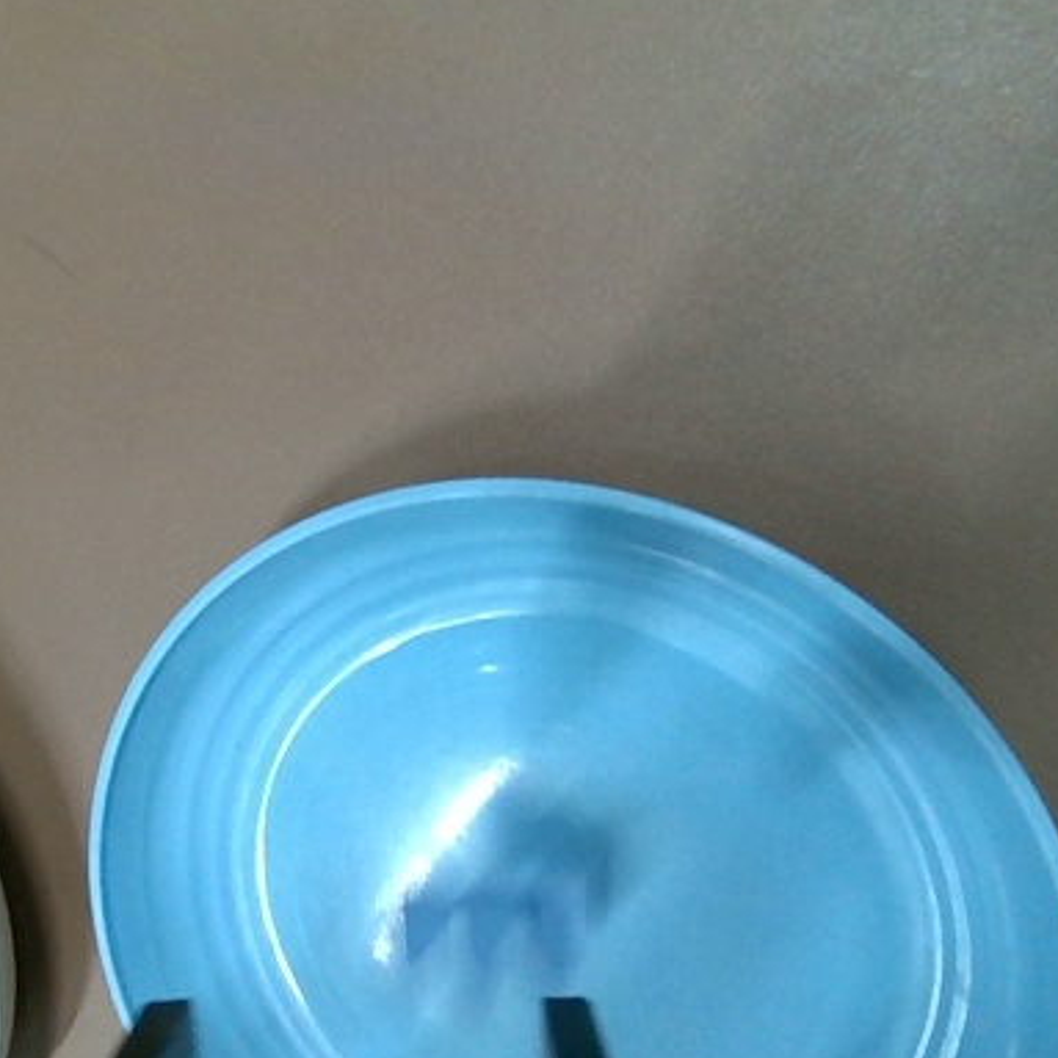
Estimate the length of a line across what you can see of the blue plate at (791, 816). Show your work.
True size ≈ 19.2 cm
Edges: (101, 941), (1056, 830)
Size in pixels = sqrt((1056 - 101)^2 + (941 - 830)^2) = 961 px
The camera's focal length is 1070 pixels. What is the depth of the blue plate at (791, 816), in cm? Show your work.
Distance from the camera = focal length * true size / size in pixels = 1070 * 19.2 / 961 = 21.4 cm
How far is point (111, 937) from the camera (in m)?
0.240
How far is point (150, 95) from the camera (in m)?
0.214
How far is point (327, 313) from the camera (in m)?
0.214
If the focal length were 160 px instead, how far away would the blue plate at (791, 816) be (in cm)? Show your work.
Distance from the camera = focal length * true size / size in pixels = 160 * 19.2 / 961 = 3.2 cm
